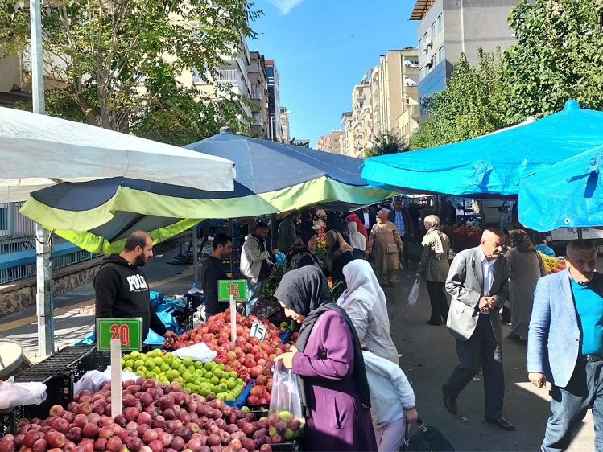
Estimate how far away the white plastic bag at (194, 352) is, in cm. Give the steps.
Edge pixels: (171, 352), (216, 355)
Physical span ~ 35.1 cm
Span in pixels = sqrt((216 - 171)**2 + (355 - 352)**2) = 45 px
Focal length ~ 560 px
Distance from the camera = focal length * physical span / span in pixels = 560 * 35.1 / 45 = 436.8 cm
